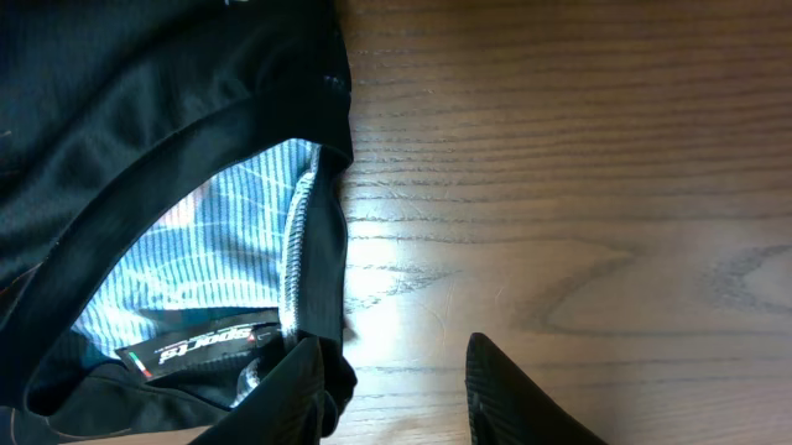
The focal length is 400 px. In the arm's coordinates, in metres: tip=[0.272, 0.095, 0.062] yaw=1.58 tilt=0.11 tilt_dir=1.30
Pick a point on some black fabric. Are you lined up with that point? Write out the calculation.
Black fabric: at (155, 88)
Going straight down, the gripper lands at: (374, 223)
Error right in the image ≈ -0.064 m
Error up in the image ≈ 0.056 m
Image right, in the arm's axes = (cos(yaw), sin(yaw)) = (cos(1.58), sin(1.58)) = (-0.009, 1.000)
Image up, in the arm's axes = (-sin(yaw), cos(yaw)) = (-1.000, -0.009)
Move = error right × image right + error up × image up = -0.064 × (-0.009, 1.000) + 0.056 × (-1.000, -0.009) = (-0.055, -0.065) m
New position = tip + move = (0.272, 0.095) + (-0.055, -0.065) = (0.217, 0.030) m
Length of the move = √((-0.055)² + (-0.065)²) = 0.085 m
Lined up (within 0.02 m)? 0.085 ≥ 0.02, so no
